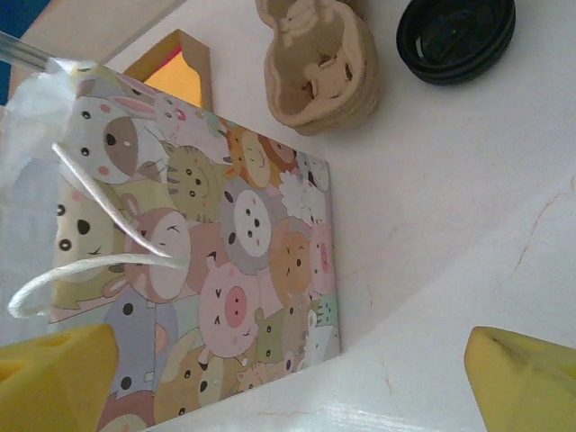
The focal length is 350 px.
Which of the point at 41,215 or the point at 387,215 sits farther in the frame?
the point at 387,215

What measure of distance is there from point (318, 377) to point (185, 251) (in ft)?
0.789

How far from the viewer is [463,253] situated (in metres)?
0.301

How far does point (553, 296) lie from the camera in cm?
26.1

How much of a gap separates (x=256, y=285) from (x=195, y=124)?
119mm

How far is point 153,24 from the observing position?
0.705 m

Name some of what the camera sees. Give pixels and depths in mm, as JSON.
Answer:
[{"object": "animal-print gift bag", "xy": [216, 261], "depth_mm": 226}, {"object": "brown pulp carrier", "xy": [318, 67], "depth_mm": 369}, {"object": "round black lid", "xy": [455, 31], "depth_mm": 305}]

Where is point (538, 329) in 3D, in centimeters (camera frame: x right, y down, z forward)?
(19.0, 8.6, 26.4)

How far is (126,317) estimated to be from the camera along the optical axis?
0.170 m

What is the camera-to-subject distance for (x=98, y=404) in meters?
0.087

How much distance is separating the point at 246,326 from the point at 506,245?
21.5 centimetres

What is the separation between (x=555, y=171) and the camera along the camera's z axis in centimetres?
26.9

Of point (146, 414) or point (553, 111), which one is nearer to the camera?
point (146, 414)

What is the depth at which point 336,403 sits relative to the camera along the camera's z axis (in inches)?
13.95

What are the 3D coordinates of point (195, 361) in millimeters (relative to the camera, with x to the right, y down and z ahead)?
(-52, 84, 202)

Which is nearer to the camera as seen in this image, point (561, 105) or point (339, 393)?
point (561, 105)

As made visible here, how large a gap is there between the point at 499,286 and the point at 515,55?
0.194 m

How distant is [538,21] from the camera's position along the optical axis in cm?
28.8
